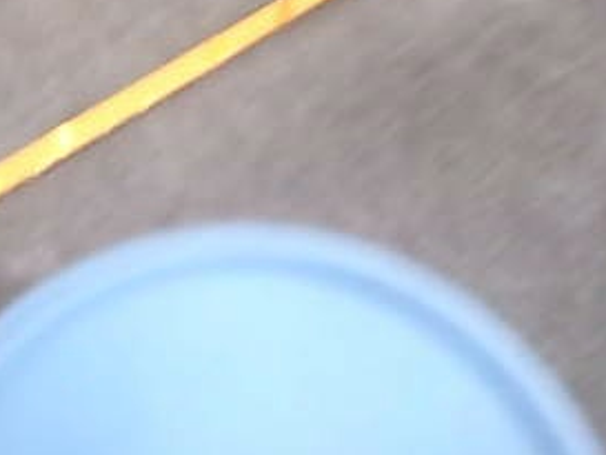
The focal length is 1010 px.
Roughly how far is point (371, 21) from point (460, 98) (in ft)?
0.09

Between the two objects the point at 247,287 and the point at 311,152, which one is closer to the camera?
the point at 247,287

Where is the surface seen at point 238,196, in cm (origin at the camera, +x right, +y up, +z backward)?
(-1.3, 0.6, -20.5)

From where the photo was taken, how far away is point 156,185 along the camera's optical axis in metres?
0.20

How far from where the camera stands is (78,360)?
0.294 ft

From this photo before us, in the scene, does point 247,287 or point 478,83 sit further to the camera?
point 478,83

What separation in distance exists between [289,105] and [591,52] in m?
0.07

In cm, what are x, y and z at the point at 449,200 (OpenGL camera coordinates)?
(3.0, 0.5, -21.2)

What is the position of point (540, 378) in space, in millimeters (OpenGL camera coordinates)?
(22, -14, -94)

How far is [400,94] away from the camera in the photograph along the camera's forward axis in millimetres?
221

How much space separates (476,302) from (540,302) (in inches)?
0.52

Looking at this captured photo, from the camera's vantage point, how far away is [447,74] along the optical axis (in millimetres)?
225

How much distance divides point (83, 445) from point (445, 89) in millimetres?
154

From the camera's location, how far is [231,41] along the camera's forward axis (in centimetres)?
22.0

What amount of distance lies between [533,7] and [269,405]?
0.554 ft

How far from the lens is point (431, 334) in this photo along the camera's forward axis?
0.312 feet

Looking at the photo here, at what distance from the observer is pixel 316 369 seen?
0.303 feet

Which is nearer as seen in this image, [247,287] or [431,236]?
[247,287]

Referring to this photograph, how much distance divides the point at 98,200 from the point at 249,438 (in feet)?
0.39

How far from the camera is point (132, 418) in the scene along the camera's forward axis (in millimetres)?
88

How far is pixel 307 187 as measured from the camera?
20.9 cm
